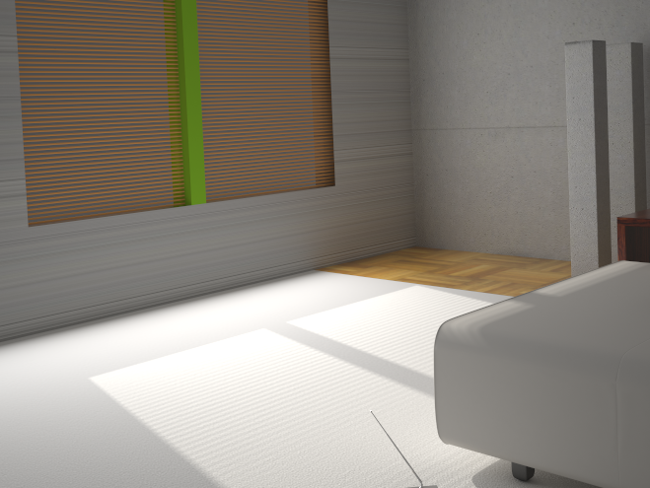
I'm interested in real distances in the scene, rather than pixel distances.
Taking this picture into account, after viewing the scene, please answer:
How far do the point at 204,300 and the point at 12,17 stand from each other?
232 centimetres

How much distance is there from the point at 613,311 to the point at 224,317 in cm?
295

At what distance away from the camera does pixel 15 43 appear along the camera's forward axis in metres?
5.13

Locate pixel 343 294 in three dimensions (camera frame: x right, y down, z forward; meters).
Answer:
(0.13, 0.35, 6.23)

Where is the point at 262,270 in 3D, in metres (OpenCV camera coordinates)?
(-0.48, 0.20, 6.79)

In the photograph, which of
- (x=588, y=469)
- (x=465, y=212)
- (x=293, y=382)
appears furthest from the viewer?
(x=465, y=212)

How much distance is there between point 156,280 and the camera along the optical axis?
605 centimetres

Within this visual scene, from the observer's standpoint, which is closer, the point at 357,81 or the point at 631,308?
the point at 631,308

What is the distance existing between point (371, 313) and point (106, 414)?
2152 mm

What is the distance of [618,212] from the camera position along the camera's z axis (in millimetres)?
6437

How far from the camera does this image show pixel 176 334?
5.27m

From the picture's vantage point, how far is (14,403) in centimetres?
411

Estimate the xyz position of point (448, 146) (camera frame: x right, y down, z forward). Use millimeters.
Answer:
(1103, -875, 7792)

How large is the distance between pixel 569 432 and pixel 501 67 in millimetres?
4978

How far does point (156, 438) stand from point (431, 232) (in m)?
4.83

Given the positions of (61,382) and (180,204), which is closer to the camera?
(61,382)

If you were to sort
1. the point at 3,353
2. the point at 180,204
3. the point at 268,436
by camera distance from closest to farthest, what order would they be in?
the point at 268,436
the point at 3,353
the point at 180,204

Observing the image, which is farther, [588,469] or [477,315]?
[477,315]

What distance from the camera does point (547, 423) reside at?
289 cm

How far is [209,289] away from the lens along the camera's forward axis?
6409 mm

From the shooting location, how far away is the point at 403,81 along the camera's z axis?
7.91 m

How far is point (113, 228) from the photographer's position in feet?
18.9

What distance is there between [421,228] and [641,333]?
5218 mm
